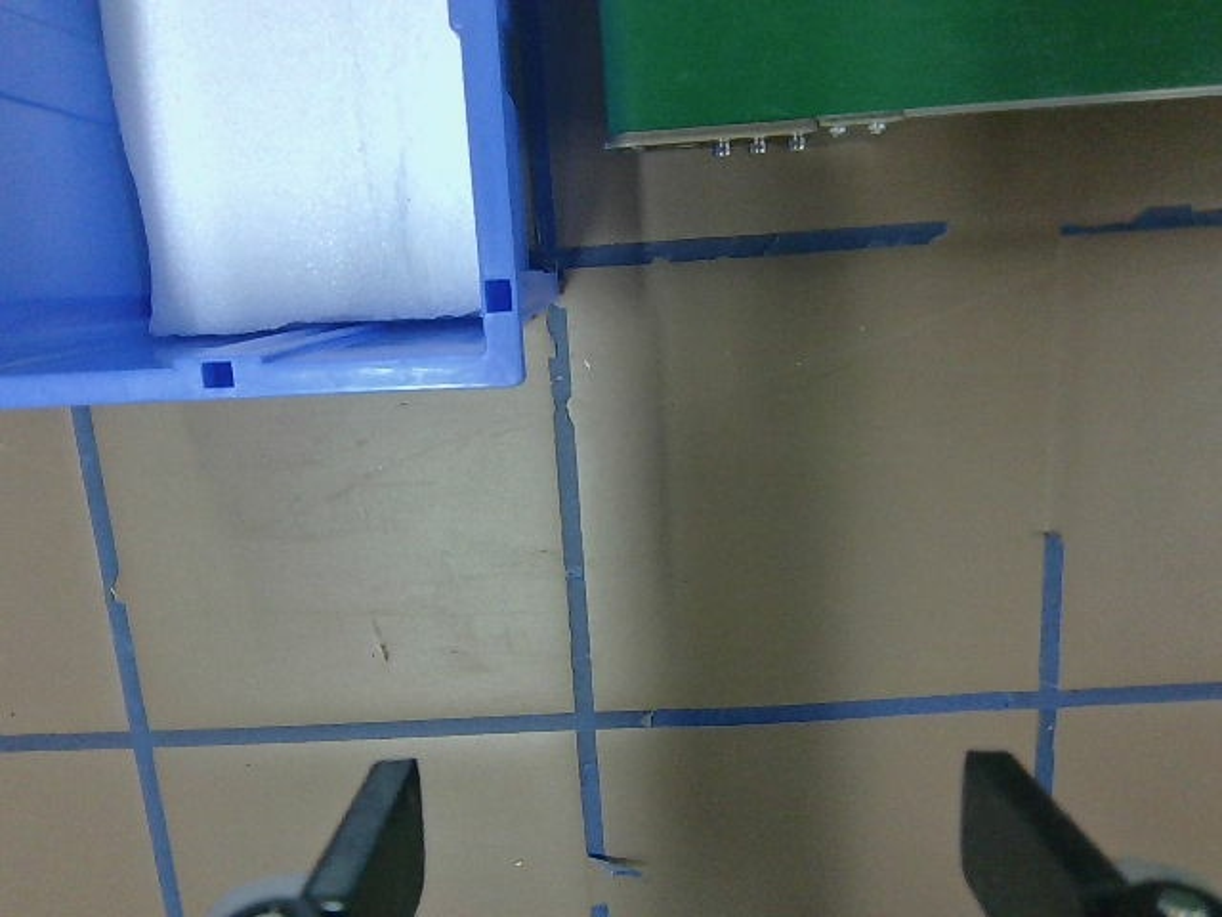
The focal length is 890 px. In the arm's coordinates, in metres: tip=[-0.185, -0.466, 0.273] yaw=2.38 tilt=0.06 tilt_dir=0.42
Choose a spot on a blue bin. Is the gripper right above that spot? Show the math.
Blue bin: pixel (79, 344)
Going straight down, the gripper lands at: (657, 482)
Gap right in the picture: about -0.234 m
Gap up in the picture: about 0.076 m
Picture right, in the arm's axes = (cos(yaw), sin(yaw)) = (cos(2.38), sin(2.38)) = (-0.724, 0.690)
Picture up, in the arm's axes = (-sin(yaw), cos(yaw)) = (-0.690, -0.724)
Move = gap right * picture right + gap up * picture up = -0.234 * (-0.724, 0.690) + 0.076 * (-0.690, -0.724) = (0.117, -0.216) m
Goal = tip + move = (-0.185, -0.466) + (0.117, -0.216) = (-0.068, -0.682) m
Distance to move = sqrt(0.117^2 + (-0.216)^2) = 0.246 m
Lined up (within 0.02 m)? 0.246 >= 0.02, so no
